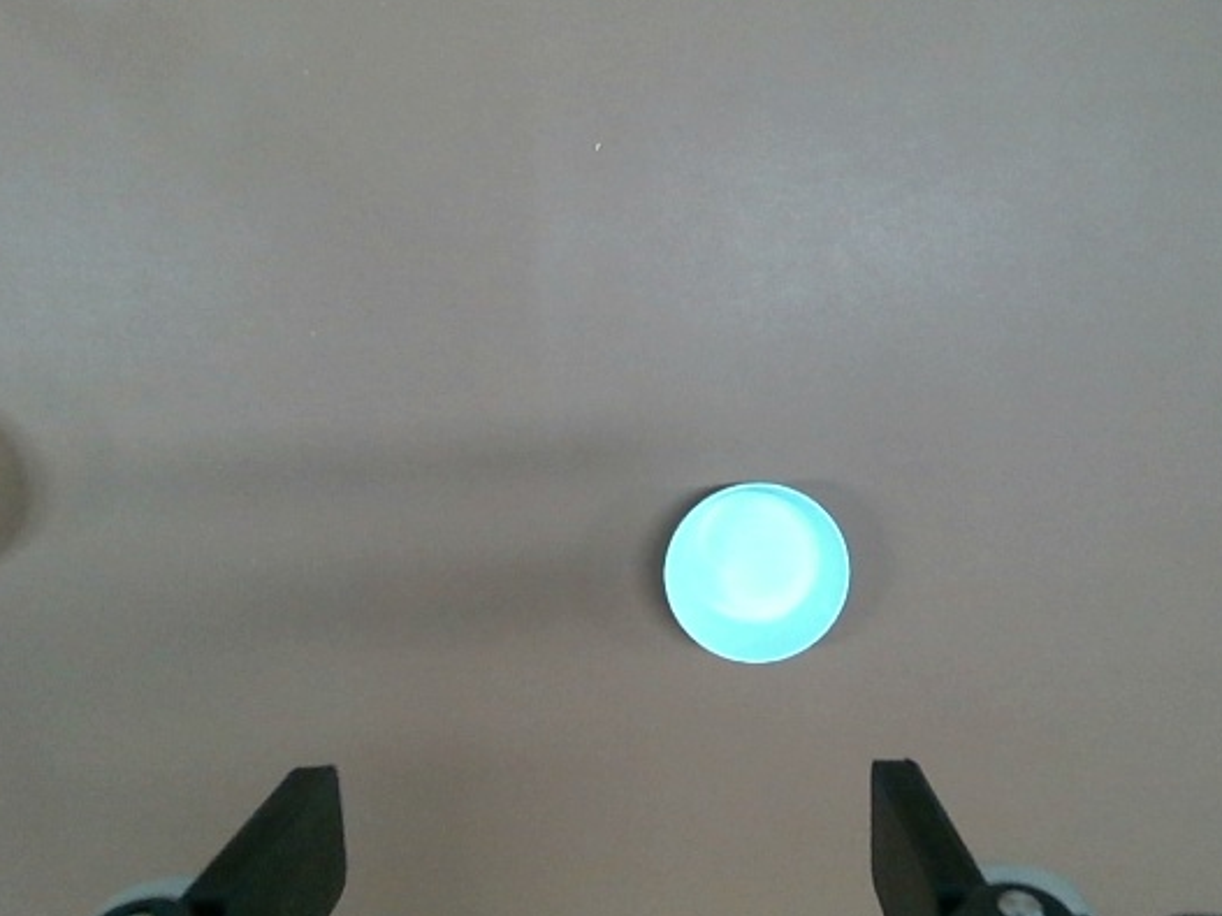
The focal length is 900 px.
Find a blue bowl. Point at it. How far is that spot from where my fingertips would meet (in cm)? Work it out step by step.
Where the fingertips would meet: at (607, 778), depth ≈ 16.4 cm
Blue bowl: at (757, 573), depth ≈ 61.1 cm
Forward = object depth - fingertip depth = 61.1 - 16.4 = 44.7 cm
Right of the fingertips ≈ 7.2 cm
Down from the fingertips ≈ 2.4 cm
Straight-line distance = sqrt(forward^2 + right^2 + down^2) = sqrt(44.7^2 + 7.2^2 + 2.4^2) = 45.3 cm
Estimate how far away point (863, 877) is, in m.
0.652
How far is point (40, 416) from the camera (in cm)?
61.3
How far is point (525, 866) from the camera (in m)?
0.656
